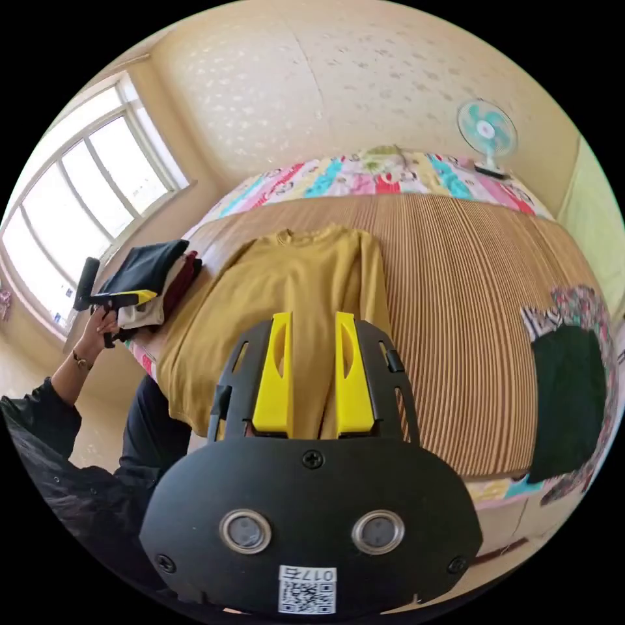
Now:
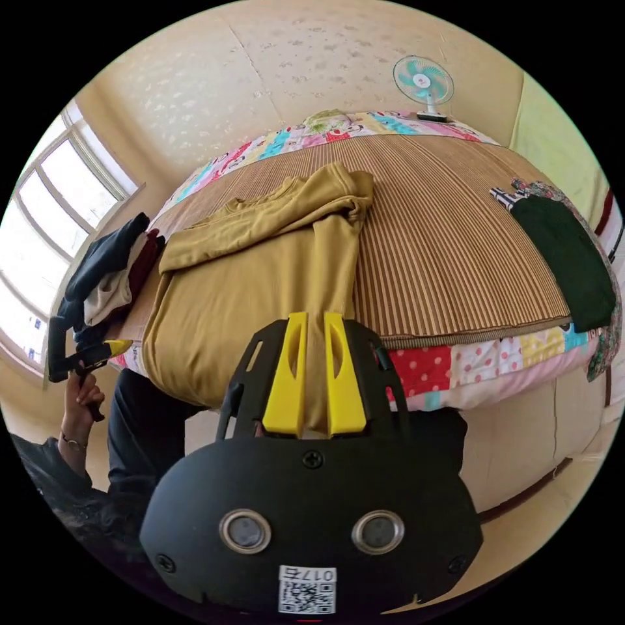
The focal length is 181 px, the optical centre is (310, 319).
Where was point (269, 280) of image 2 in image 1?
hidden
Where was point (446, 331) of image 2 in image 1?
hidden
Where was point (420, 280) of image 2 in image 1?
hidden
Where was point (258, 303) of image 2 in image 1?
hidden
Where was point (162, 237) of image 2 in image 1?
[199, 260]
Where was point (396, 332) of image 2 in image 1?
hidden
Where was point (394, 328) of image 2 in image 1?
hidden
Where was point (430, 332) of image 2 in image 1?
hidden
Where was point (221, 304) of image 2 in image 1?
hidden
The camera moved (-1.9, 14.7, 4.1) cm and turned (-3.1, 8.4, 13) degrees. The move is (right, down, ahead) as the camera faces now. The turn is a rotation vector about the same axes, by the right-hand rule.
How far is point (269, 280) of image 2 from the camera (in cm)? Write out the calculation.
Match in image 1: hidden, so can't triangulate
Depth by eye ≈ 23.3 cm
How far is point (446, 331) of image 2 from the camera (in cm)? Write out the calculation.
Match in image 1: hidden, so can't triangulate
Depth by eye ≈ 15.5 cm
